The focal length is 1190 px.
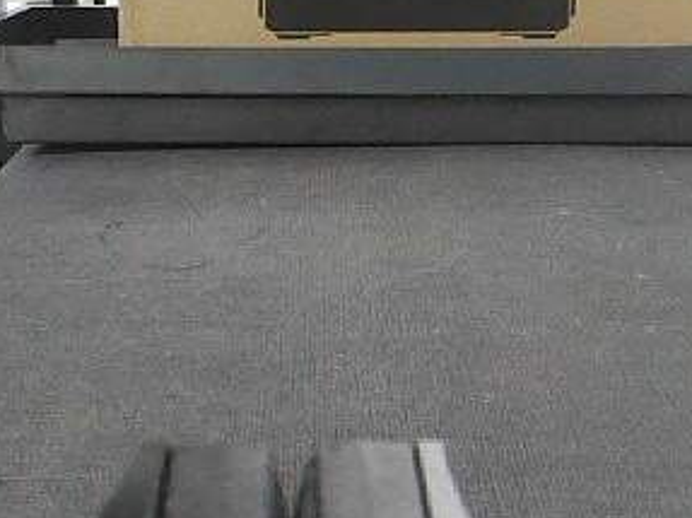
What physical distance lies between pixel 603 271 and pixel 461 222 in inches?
4.34

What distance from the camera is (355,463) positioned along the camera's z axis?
0.345ft

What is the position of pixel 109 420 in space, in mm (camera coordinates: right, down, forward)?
(-101, 69, 509)

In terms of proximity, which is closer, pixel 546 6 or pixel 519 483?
pixel 519 483

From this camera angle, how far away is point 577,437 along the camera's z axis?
0.501 metres

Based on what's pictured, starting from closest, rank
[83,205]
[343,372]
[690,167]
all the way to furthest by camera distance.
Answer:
[343,372] → [83,205] → [690,167]

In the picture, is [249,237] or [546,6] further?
[546,6]

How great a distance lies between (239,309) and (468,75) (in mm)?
382

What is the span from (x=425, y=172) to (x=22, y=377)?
1.325 ft

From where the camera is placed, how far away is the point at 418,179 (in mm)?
855

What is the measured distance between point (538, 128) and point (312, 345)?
17.13 inches

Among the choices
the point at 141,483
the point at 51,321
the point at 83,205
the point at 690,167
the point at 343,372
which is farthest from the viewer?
the point at 690,167

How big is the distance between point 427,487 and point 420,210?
2.248 feet

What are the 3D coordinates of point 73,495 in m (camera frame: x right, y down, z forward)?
(-0.103, 0.090, 0.454)

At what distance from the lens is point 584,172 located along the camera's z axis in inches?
34.55

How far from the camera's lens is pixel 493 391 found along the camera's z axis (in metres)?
0.539

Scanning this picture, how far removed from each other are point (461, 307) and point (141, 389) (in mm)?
182

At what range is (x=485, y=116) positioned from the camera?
952 millimetres

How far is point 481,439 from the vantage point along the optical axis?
498 mm

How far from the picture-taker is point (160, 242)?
0.726 meters

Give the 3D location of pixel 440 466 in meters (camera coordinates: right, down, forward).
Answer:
(0.008, 0.018, 0.107)

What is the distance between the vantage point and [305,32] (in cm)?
94.3

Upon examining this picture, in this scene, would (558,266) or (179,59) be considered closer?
(558,266)
